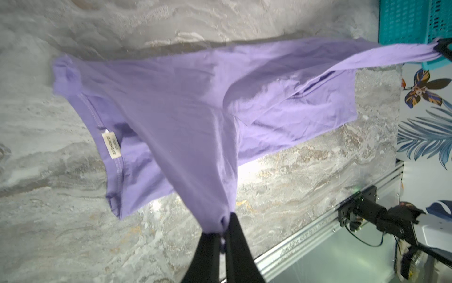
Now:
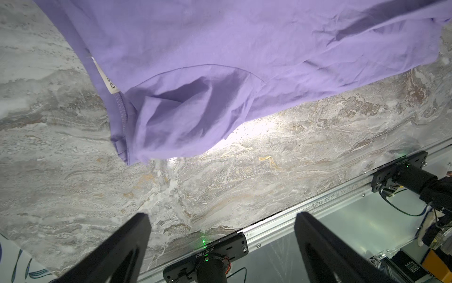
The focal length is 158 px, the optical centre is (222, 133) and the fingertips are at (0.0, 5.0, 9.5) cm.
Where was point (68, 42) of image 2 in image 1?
[85, 123]
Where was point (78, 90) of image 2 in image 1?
[85, 157]
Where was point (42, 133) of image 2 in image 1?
[45, 195]
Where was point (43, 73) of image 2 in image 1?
[59, 146]
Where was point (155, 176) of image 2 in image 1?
[142, 228]
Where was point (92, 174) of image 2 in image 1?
[83, 232]
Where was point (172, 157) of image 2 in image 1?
[159, 209]
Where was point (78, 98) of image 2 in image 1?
[83, 163]
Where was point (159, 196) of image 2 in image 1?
[145, 249]
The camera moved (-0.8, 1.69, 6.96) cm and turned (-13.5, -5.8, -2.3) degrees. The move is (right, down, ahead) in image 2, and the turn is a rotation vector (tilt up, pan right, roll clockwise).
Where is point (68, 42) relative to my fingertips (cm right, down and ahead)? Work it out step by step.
Same point in image 1: (85, 123)
Lens distortion: small, but non-square pixels can throw off triangulation
Depth ≈ 17.7 cm
Right of the camera ≈ -17.3 cm
Down from the camera ≈ -9.5 cm
Offset = (right, down, depth) - fingertips = (-17.3, -9.5, 17.7) - (0.0, 5.0, 9.5) = (-17.3, -14.5, 8.2) cm
Would the fingertips close on that exact spot? no
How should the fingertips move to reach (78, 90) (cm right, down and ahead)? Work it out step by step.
Same point in image 1: (85, 157)
Lens distortion: small
Corrected for the turn = (85, 157) rotated by (13.5, 5.8, 2.3) degrees = (111, 114)
Parallax in x = 111 - 78 = 33 px
Pixels from centre = 111 - 222 = -111 px
Depth = (focal length × move right - pixels from centre × move ahead) / parallax = (158 × (-0.8) - (-111) × 6.96) / 33 = (-126.4 - (-772.56)) / 33 = 646.16 / 33 = 19.6 cm
Right of the camera ≈ -17.9 cm
Down from the camera ≈ -4.9 cm
Offset = (right, down, depth) - fingertips = (-17.9, -4.9, 19.6) - (0.0, 5.0, 9.5) = (-17.9, -9.9, 10.1) cm
Would the fingertips close on that exact spot? no
